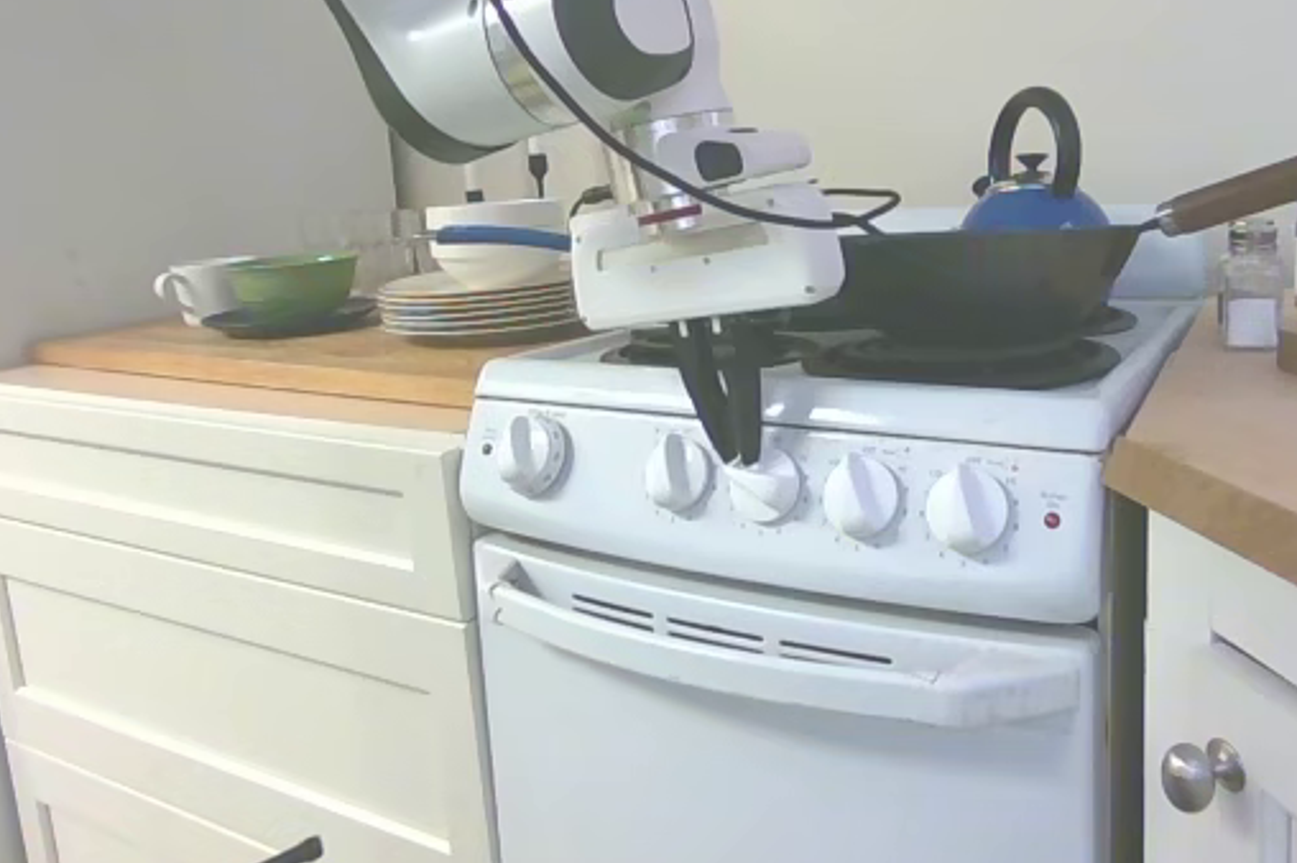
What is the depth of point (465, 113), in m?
0.555
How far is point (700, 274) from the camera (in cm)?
63.4
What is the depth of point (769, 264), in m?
0.604
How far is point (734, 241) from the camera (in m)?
0.618
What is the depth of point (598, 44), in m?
0.517
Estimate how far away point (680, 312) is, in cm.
64.9
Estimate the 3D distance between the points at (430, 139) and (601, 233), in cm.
13.4
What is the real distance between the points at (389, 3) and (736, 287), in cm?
25.1
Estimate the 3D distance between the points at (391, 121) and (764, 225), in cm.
21.9
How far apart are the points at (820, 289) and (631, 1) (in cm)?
19.3
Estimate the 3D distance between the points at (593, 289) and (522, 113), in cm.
16.8
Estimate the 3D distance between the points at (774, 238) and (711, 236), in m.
0.049
